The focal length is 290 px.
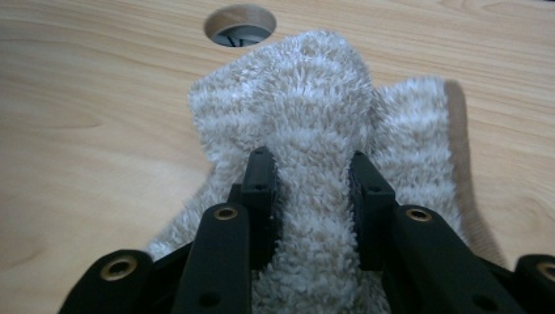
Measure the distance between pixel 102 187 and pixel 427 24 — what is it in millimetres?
221

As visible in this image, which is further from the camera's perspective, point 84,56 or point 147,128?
point 84,56

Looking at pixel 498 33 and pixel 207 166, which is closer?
pixel 207 166

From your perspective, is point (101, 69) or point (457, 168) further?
point (101, 69)

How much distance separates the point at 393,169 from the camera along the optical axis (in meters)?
0.107

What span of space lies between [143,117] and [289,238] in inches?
4.43

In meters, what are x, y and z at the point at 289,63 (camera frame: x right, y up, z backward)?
(0.005, 0.038, -0.117)

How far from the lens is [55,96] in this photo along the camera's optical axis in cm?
16.2

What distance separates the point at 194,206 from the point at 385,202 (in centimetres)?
6.5

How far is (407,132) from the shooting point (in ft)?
0.378

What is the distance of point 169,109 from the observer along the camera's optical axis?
0.509 ft

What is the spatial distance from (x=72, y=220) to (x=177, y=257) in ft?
0.275

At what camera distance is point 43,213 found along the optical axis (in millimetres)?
123

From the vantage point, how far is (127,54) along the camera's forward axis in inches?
7.12

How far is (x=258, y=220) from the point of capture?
3.07 inches

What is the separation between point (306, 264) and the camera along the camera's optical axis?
7.8 cm

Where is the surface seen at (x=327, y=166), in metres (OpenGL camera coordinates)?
(0.016, -0.003, -0.090)
